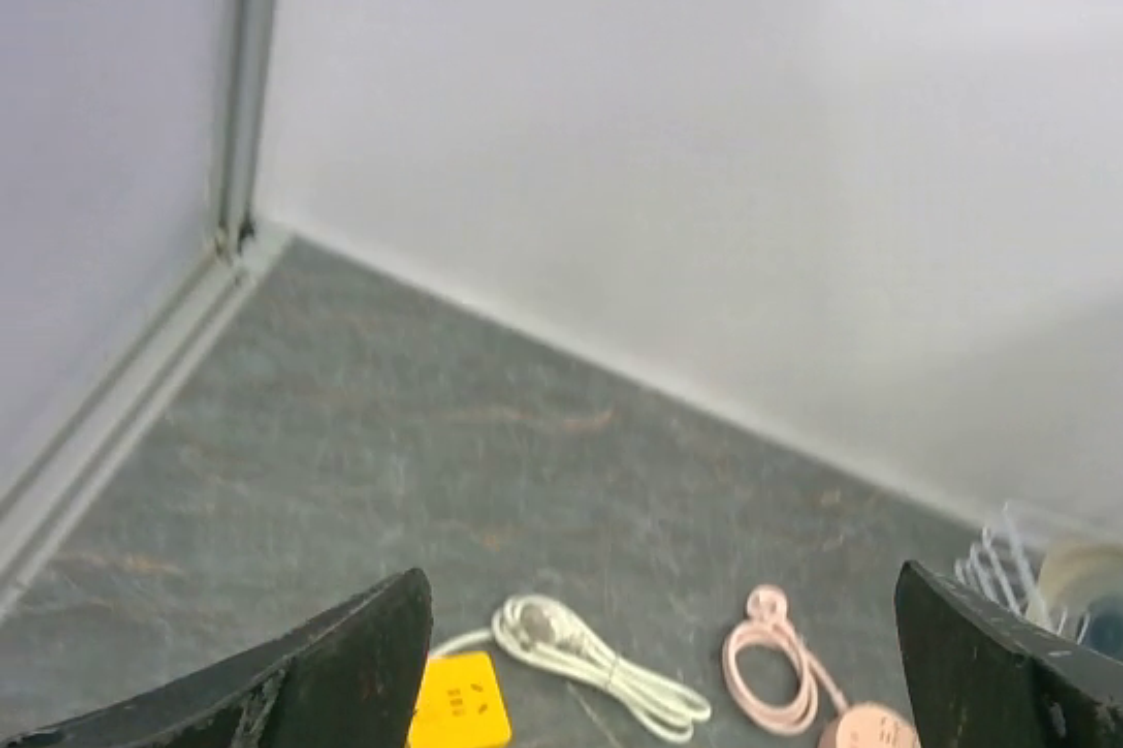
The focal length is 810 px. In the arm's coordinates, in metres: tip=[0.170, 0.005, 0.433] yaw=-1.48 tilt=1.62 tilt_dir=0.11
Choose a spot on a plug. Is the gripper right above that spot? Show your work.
Plug: at (461, 732)
Going straight down, the gripper lands: below the picture
Offset right in the picture ≈ 0.032 m
Offset up in the picture ≈ 0.123 m
Picture right, in the arm's axes = (cos(yaw), sin(yaw)) = (cos(-1.48), sin(-1.48)) = (0.091, -0.996)
Picture up, in the arm's axes = (-sin(yaw), cos(yaw)) = (0.996, 0.091)
Move = offset right · picture right + offset up · picture up = 0.032 · (0.091, -0.996) + 0.123 · (0.996, 0.091) = (0.125, -0.021) m
Goal = tip + move = (0.170, 0.005) + (0.125, -0.021) = (0.295, -0.016) m
Length of the move = √(0.125² + (-0.021)²) = 0.127 m
Lined up (within 0.02 m)? 0.127 ≥ 0.02, so no
